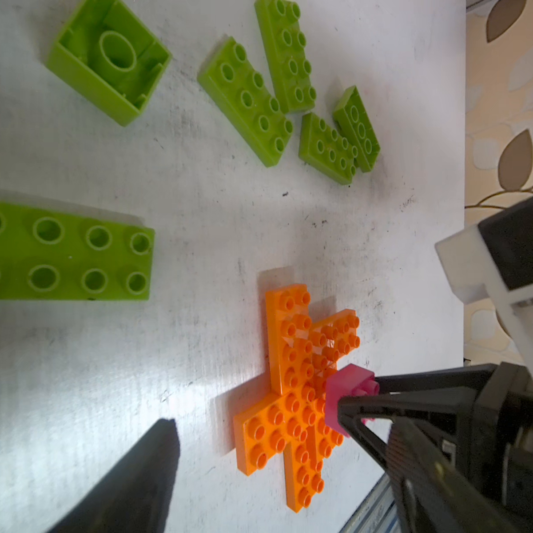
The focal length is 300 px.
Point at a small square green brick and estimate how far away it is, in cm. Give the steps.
Position in the image: (109, 56)
Opposite edges: (82, 95), (140, 21)
Size in pixels = sqrt((140 - 82)**2 + (95 - 21)**2) = 94 px
True size ~ 3.6 cm
Depth = focal length * true size / size in pixels = 300 * 3.6 / 94 = 11.5 cm
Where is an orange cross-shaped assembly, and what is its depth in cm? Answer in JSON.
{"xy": [284, 424], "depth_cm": 19.4}
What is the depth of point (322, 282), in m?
0.25
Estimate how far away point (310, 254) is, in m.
0.23
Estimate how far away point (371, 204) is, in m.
0.31
